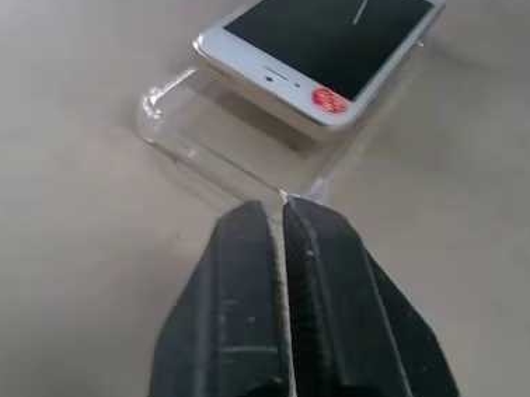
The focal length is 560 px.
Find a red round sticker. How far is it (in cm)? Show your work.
Pixel: (325, 98)
Edge pixels: (314, 91), (344, 111)
Span in pixels = sqrt((344 - 314)^2 + (111 - 91)^2) = 36 px
Physical span ≈ 1.1 cm
Distance = focal length * physical span / span in pixels = 560 * 1.1 / 36 = 17.1 cm
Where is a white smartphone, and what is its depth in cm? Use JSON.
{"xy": [316, 49], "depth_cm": 17.7}
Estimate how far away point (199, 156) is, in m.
0.14
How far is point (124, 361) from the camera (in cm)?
9.4
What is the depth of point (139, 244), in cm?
11.9
